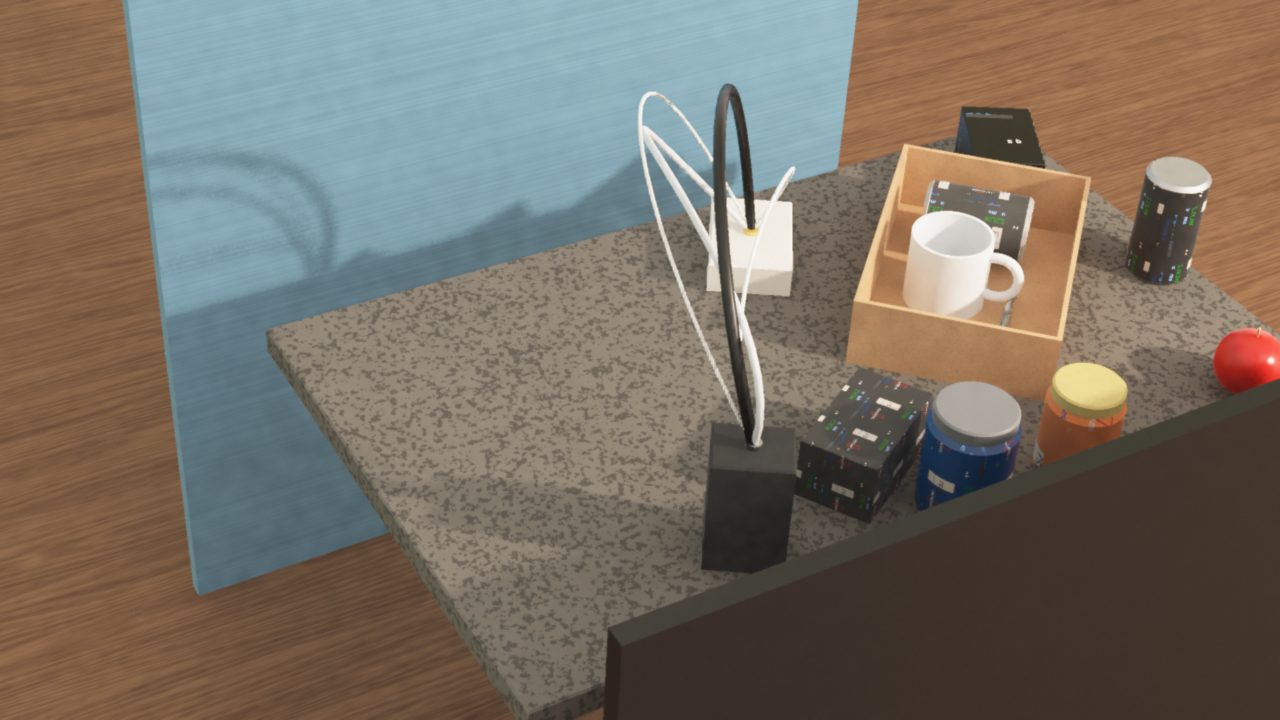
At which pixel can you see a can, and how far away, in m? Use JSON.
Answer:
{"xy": [1167, 220], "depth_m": 2.102}

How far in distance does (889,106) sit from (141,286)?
1.362 m

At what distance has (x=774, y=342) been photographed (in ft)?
6.712

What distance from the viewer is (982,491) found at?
1.545 m

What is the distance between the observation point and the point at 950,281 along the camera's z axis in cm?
205.2

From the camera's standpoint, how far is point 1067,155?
3572mm

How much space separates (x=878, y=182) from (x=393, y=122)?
559 millimetres

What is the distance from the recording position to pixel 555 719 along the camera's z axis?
1.667m

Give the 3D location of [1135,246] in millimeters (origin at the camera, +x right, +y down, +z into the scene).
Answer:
(517, -118, 2145)

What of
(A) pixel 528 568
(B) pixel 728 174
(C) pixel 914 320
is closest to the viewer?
(A) pixel 528 568

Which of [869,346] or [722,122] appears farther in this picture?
[869,346]

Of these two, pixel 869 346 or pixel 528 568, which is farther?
pixel 869 346

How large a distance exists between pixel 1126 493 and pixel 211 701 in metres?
1.293

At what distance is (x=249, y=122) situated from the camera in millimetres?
2267

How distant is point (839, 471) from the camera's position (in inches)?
71.79

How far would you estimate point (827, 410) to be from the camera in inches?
73.31

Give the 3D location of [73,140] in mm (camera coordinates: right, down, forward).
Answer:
(-954, -370, 3465)

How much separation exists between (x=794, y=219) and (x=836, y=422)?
42.6cm
